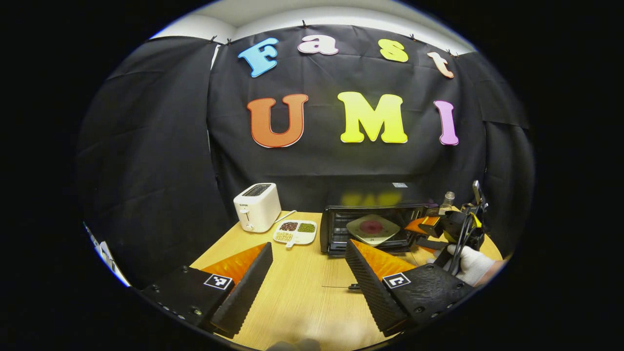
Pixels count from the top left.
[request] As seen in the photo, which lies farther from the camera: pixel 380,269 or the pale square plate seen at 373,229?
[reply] the pale square plate seen at 373,229
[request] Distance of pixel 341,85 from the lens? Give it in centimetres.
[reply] around 61.8 centimetres
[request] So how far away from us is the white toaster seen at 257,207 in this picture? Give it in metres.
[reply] around 0.487 metres
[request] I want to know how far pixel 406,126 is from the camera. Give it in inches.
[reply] around 24.1 inches
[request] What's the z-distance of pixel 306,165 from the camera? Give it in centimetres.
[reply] around 70.4 centimetres
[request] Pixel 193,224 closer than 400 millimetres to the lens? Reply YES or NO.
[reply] NO
